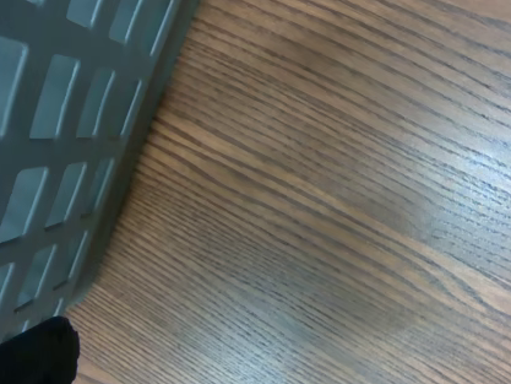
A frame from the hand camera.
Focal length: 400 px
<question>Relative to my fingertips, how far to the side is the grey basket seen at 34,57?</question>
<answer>7.8 centimetres left</answer>
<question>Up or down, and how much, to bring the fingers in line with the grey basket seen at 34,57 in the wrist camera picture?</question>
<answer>5.8 centimetres up</answer>
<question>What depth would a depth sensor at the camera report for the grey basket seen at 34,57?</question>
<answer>about 12.2 centimetres</answer>
